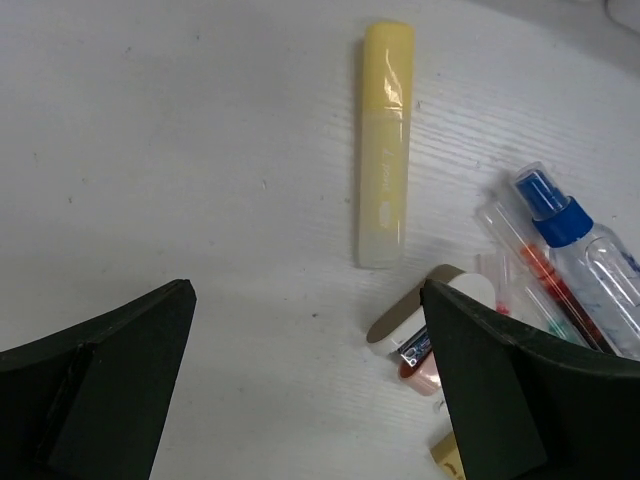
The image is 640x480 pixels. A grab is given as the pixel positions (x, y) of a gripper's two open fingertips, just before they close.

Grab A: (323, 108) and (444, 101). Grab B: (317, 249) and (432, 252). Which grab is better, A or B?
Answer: A

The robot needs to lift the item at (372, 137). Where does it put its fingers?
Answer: [[338, 139], [428, 140]]

